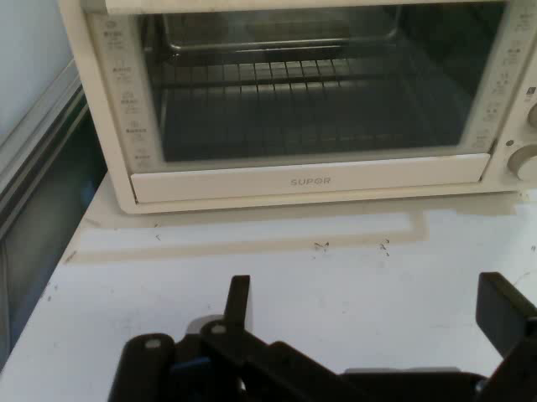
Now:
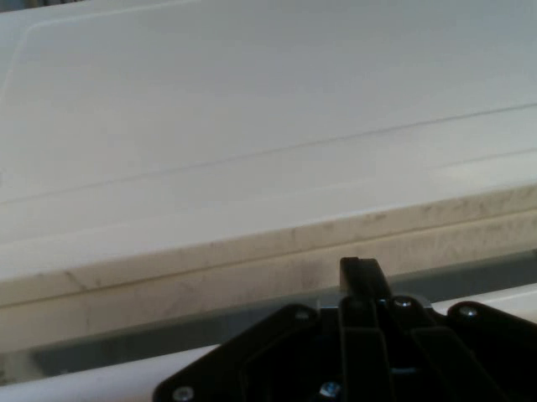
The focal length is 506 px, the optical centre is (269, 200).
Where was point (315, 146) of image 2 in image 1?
out of view
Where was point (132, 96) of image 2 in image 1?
out of view
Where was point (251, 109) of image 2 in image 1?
out of view
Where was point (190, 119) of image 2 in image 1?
out of view
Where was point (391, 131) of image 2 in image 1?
out of view
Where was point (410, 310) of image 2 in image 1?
on the gripper
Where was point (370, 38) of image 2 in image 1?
out of view
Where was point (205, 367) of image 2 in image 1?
on the gripper
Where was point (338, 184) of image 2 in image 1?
out of view
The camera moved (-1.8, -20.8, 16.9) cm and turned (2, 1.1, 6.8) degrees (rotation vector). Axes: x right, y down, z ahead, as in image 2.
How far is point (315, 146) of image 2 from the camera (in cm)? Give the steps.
In image 1: out of view, so can't triangulate
Depth by eye ~ 28.7 cm
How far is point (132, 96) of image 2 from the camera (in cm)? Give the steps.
In image 1: out of view, so can't triangulate
Depth by eye ~ 34.5 cm
